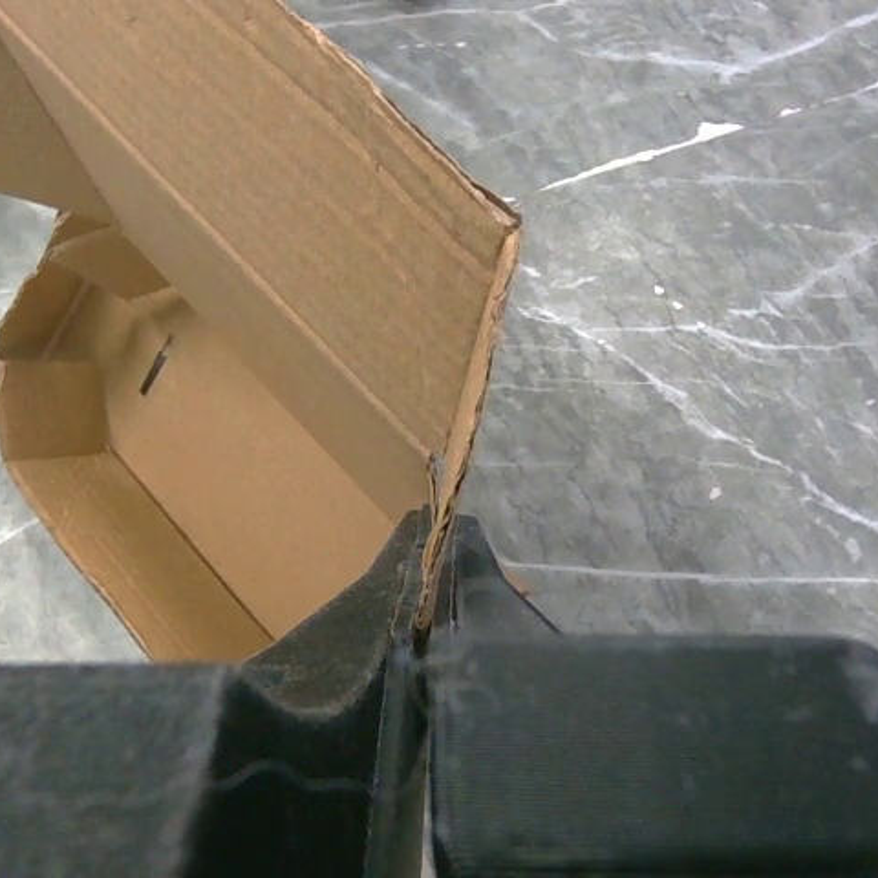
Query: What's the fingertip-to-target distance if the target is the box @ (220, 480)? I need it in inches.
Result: It measures 6.8 in.
